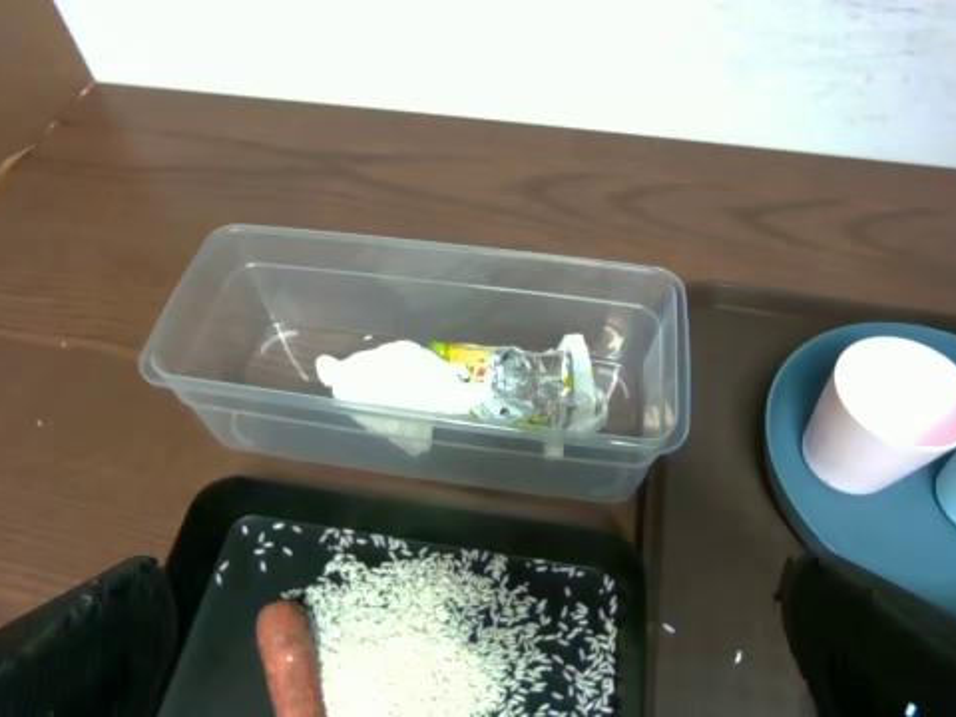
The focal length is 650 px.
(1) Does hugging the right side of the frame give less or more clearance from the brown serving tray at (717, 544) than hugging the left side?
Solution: less
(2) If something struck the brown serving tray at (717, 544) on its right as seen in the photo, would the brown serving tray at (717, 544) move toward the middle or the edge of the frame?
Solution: the middle
